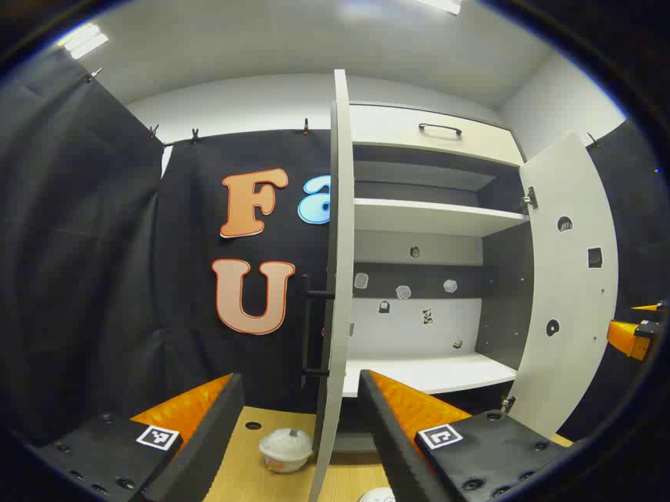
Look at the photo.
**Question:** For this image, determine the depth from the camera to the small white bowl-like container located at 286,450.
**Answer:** About 0.422 metres

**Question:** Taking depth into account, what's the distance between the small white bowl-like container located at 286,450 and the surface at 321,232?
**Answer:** About 0.894 metres

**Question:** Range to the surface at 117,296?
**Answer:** About 0.620 metres

